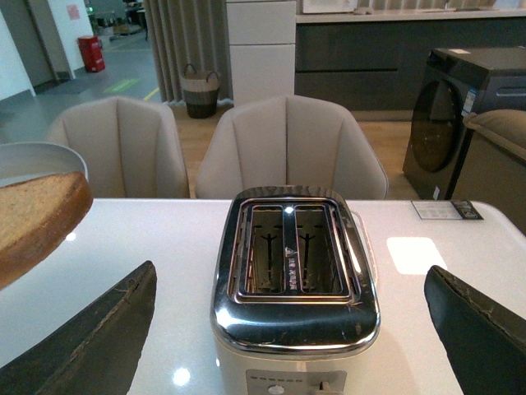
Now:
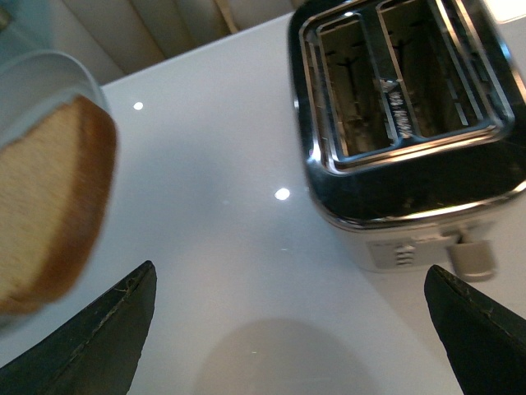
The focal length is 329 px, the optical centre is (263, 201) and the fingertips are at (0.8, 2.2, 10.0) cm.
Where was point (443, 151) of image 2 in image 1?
[314, 304]
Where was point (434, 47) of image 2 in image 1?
[326, 243]
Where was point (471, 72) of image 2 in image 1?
[342, 260]
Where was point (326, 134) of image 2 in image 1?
[237, 274]
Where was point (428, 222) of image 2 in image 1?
[295, 355]
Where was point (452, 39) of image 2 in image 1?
[335, 238]
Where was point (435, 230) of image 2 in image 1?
[300, 368]
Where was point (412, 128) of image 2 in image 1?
[298, 284]
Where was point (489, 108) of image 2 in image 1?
[349, 285]
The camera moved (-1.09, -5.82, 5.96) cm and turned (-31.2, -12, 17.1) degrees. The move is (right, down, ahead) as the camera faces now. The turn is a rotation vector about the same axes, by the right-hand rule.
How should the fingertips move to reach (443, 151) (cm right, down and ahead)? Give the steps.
In image 1: (314, 304)
Lens distortion: small
Corrected for the turn = (314, 304) rotated by (31.2, 12, -17.1) degrees = (391, 91)
Parallax in y = 91 - 151 = -60 px
Pixels from centre = 91 - 201 = -110 px
Depth = (focal length · move down - pixels from centre · move ahead) / parallax = (329 · (-5.82) - (-110) · 5.96) / (-60) = (-1914.78 - (-655.6)) / (-60) = -1259.18 / (-60) = 21.0 cm
Right of the camera = (x - centre x) · depth / focal length = (443 - 263) · 21.0 / 329 = 11.5 cm
Down from the camera = (y - centre y) · depth / focal length = (151 - 201) · 21.0 / 329 = -3.2 cm
From the fingertips = (right, down, depth) - fingertips = (11.5, -3.2, 21.0) - (0.8, 2.2, 10.0) = (10.7, -5.4, 11.0) cm
Between the fingers? no
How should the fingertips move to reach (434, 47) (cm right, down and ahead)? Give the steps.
In image 1: (326, 243)
Lens distortion: small, but the point shifts too little to triangulate reliably
Estimated depth ≈ 27.2 cm
Right of the camera ≈ 14.4 cm
Down from the camera ≈ -12.9 cm
From the fingertips = (right, down, depth) - fingertips = (14.4, -12.9, 27.2) - (0.8, 2.2, 10.0) = (13.6, -15.1, 17.2) cm
Between the fingers? no
